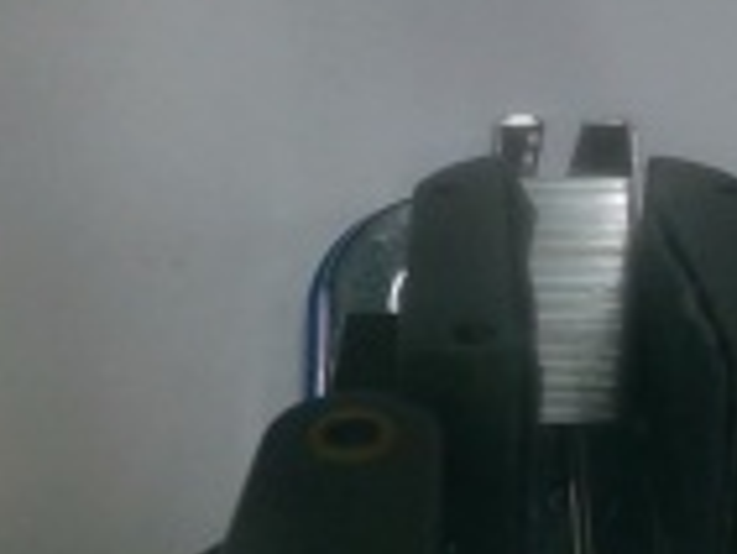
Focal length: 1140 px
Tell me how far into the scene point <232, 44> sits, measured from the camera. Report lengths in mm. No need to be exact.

The camera is 168 millimeters from point <232, 44>.

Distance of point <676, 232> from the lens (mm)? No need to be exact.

Maybe 85 millimeters.

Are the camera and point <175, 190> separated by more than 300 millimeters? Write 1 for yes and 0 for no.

0

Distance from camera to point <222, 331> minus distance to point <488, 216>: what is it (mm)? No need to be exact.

It's 62 millimeters farther away.

